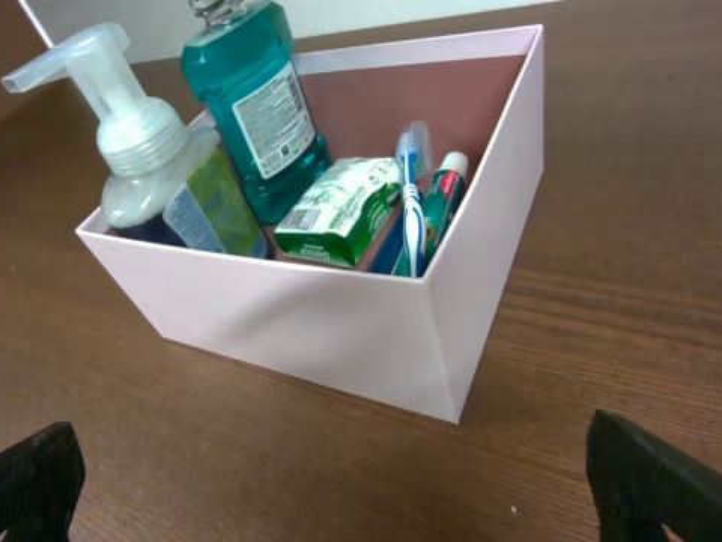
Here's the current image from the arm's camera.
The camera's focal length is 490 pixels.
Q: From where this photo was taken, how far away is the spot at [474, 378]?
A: 23.4 cm
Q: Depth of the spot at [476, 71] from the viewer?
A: 29.5 cm
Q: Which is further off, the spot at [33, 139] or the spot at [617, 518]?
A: the spot at [33, 139]
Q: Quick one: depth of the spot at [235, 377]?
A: 26.7 cm
